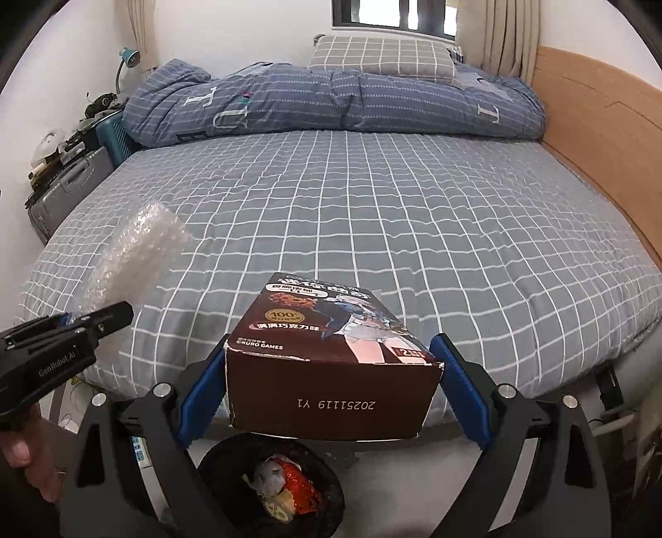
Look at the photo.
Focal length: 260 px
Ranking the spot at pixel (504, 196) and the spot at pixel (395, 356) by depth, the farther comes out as the spot at pixel (504, 196).
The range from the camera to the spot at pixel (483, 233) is 0.386 m.
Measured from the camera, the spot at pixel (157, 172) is 0.641 m away.
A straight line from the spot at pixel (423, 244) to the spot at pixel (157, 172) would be 0.820 m long.
